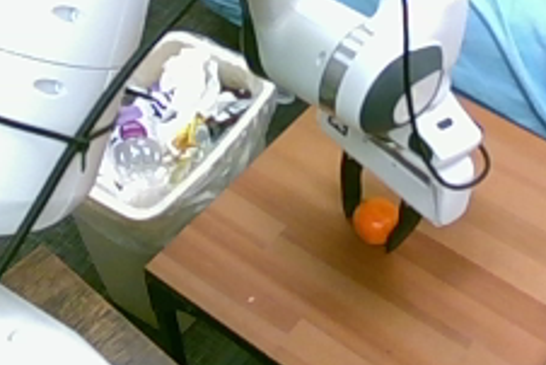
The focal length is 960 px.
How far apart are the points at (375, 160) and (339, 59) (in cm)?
21.5
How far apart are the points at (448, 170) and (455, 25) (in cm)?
14.9
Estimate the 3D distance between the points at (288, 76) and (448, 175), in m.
0.197
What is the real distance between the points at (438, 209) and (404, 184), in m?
0.051
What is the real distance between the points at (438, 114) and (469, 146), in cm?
4.4
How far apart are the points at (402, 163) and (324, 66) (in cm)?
19.2
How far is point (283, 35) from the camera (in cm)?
87.4
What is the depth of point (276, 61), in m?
0.885
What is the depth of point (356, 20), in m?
0.873
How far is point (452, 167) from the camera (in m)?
0.958
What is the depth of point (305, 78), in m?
0.873
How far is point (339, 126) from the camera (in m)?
1.068
